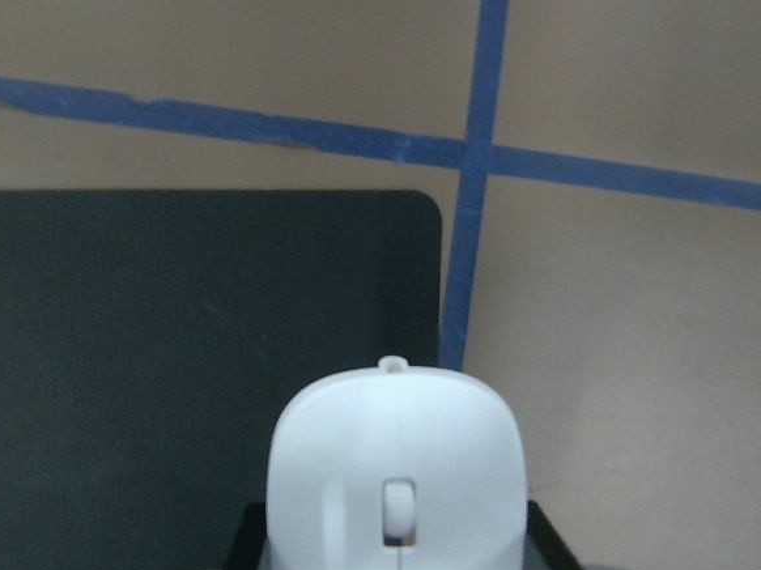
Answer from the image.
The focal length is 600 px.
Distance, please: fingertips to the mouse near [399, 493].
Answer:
That's about 3.9 centimeters.
